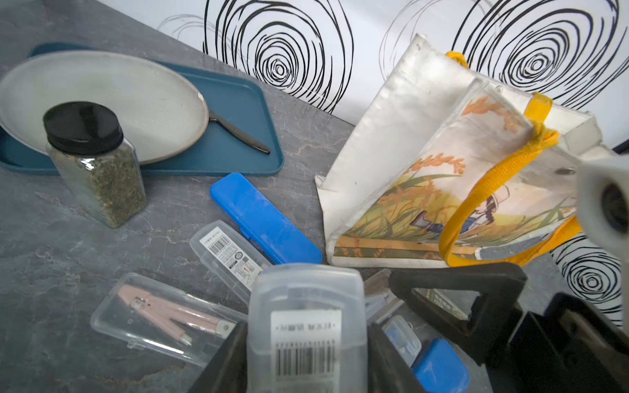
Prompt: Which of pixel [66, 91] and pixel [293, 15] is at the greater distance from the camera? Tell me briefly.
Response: Depth comparison of pixel [66, 91] and pixel [293, 15]: the farther is pixel [293, 15].

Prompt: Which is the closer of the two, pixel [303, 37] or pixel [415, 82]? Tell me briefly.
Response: Pixel [303, 37] and pixel [415, 82] differ in depth, and the closer of them is pixel [415, 82].

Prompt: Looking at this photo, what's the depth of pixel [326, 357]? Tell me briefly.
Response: The camera is separated from pixel [326, 357] by 80 millimetres.

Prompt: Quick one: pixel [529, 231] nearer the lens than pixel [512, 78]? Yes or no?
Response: yes

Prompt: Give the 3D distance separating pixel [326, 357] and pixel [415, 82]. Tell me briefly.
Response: The Euclidean distance from pixel [326, 357] to pixel [415, 82] measures 232 millimetres.

